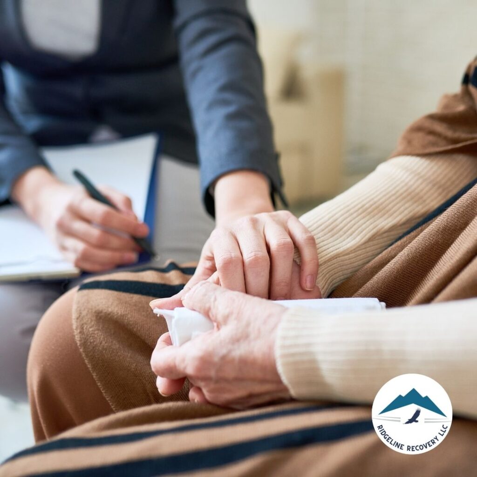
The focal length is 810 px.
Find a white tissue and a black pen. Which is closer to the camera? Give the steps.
White tissue: at (201, 324), depth ≈ 62.1 cm
Black pen: at (107, 202), depth ≈ 92.5 cm
Compare the depths: 62.1 < 92.5
Answer: white tissue
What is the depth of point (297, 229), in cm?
69.6
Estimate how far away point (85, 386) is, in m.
0.700
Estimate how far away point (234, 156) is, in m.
0.882
